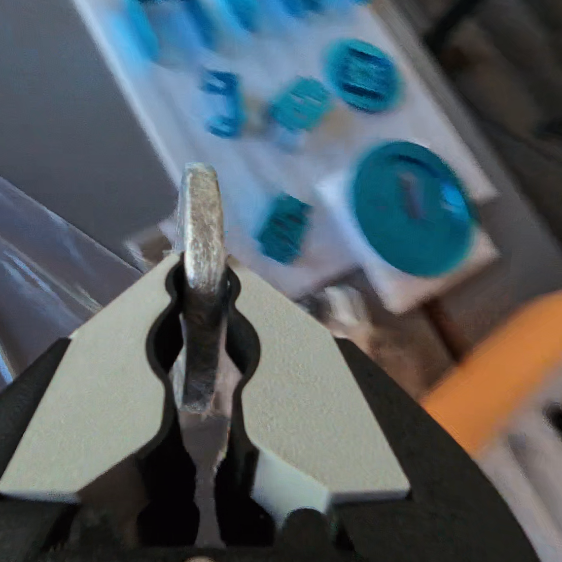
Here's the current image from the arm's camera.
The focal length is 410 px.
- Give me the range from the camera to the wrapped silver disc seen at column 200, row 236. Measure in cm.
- Around 11.9 centimeters.
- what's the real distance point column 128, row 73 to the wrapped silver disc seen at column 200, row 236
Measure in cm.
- Around 27.8 centimeters.
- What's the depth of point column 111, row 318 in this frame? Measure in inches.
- Around 3.7 inches.
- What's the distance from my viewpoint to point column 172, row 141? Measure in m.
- Around 0.321 meters.
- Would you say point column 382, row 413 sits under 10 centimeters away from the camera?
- Yes.
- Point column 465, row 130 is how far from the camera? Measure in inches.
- Around 18.0 inches.
